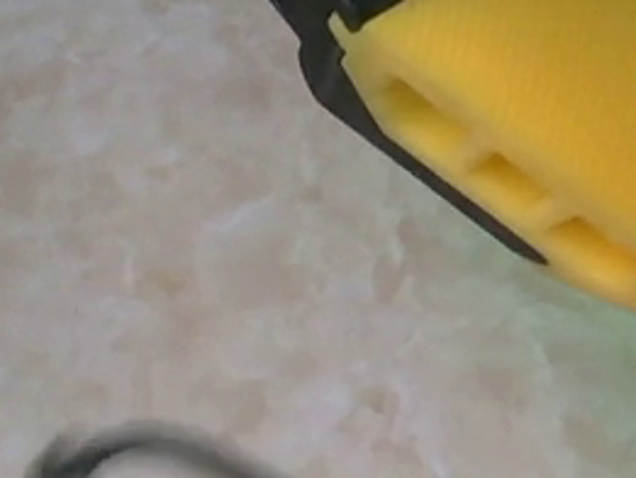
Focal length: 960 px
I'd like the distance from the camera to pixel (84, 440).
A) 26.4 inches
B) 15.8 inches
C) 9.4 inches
B
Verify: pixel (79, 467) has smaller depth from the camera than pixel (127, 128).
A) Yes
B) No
A
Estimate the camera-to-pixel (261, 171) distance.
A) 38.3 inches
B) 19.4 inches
B
